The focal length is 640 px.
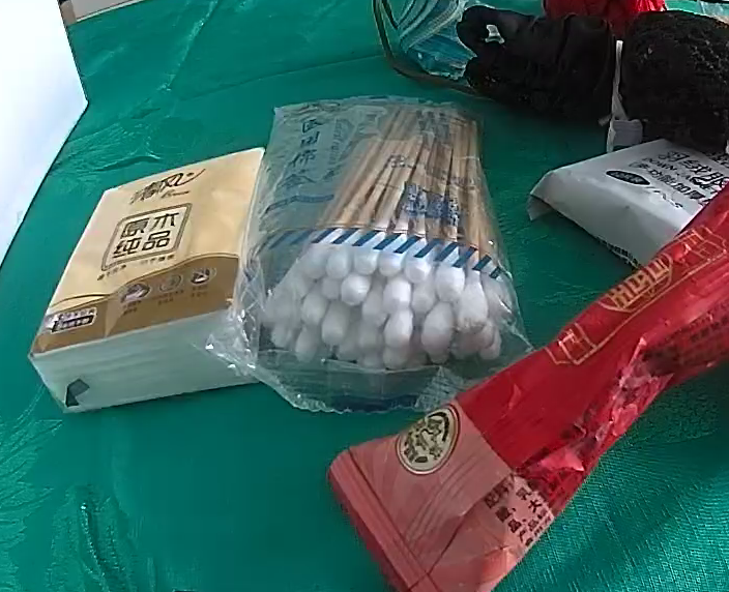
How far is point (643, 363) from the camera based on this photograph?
10.7 centimetres

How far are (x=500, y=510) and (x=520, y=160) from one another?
14.2 centimetres

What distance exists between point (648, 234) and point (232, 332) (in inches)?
4.22

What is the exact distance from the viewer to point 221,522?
0.422ft

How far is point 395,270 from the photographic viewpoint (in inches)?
5.56

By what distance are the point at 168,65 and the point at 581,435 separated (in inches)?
13.26

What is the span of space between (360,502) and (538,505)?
0.119 ft

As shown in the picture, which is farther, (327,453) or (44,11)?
(44,11)

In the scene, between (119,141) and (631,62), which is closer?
(631,62)

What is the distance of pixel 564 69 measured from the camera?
206 mm

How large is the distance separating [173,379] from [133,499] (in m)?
0.03

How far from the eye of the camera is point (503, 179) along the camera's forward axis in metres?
0.21

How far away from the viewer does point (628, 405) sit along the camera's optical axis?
4.33 inches

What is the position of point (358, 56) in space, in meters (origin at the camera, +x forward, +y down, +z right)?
(0.308, -0.121, -0.007)

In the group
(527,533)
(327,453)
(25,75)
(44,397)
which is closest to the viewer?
(527,533)

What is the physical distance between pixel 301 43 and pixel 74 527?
0.28 meters

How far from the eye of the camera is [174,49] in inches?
14.90

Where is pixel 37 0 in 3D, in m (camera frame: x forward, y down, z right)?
(0.268, -0.154, -0.169)

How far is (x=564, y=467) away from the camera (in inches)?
4.11

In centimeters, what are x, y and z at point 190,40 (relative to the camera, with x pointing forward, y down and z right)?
(38.5, -16.8, -11.8)

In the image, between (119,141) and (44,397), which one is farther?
(119,141)

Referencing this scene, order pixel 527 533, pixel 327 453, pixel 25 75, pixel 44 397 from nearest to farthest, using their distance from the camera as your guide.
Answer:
pixel 527 533 → pixel 327 453 → pixel 44 397 → pixel 25 75

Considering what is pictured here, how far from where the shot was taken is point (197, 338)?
0.14m
